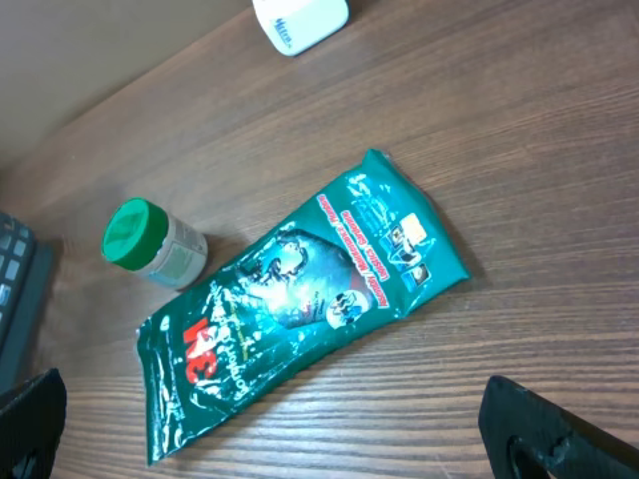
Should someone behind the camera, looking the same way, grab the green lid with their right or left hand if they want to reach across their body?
right
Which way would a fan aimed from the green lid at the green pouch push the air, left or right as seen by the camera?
right
